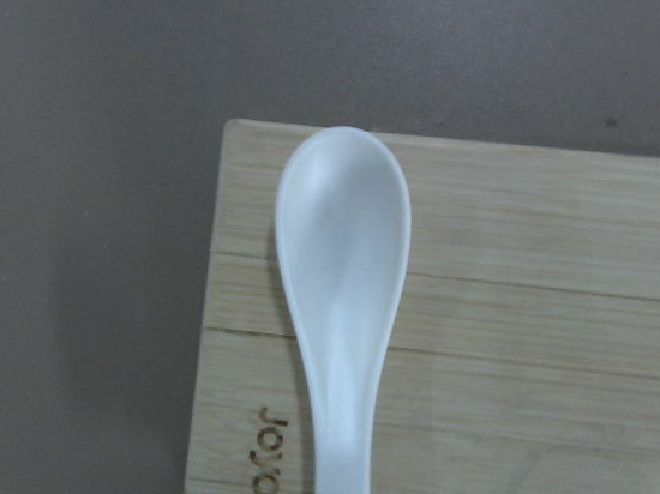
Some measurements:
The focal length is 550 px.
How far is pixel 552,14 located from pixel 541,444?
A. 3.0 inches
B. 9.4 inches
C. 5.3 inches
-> C
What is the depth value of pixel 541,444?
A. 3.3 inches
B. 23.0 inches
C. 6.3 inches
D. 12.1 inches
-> C
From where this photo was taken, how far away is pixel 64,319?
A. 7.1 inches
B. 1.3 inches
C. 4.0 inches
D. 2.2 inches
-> A
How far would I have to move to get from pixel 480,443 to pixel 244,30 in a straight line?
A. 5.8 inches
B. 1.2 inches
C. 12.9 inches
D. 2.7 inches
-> A
